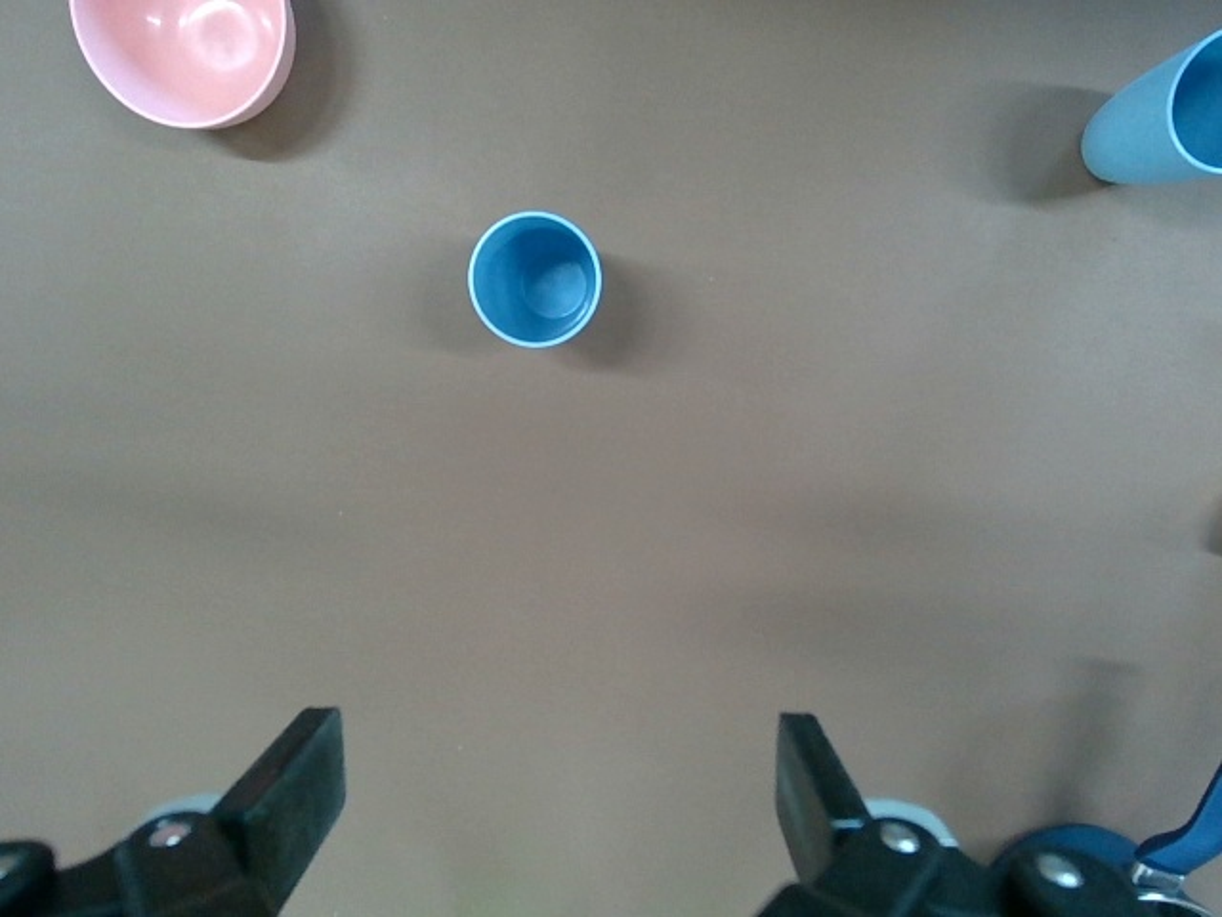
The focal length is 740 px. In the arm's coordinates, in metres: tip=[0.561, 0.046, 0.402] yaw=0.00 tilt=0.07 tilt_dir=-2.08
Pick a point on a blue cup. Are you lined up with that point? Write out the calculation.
Blue cup: at (537, 272)
Going straight down, the gripper lands at: (614, 446)
Offset right in the picture ≈ -0.054 m
Offset up in the picture ≈ 0.129 m
Picture right, in the arm's axes = (cos(yaw), sin(yaw)) = (cos(0.00), sin(0.00)) = (1.000, 0.000)
Picture up, in the arm's axes = (-sin(yaw), cos(yaw)) = (0.000, 1.000)
Move = offset right × picture right + offset up × picture up = -0.054 × (1.000, 0.000) + 0.129 × (0.000, 1.000) = (-0.054, 0.129) m
Goal = tip + move = (0.561, 0.046) + (-0.054, 0.129) = (0.507, 0.175) m
Distance to move = √((-0.054)² + 0.129²) = 0.140 m
Lined up (within 0.02 m)? 0.140 ≥ 0.02, so no
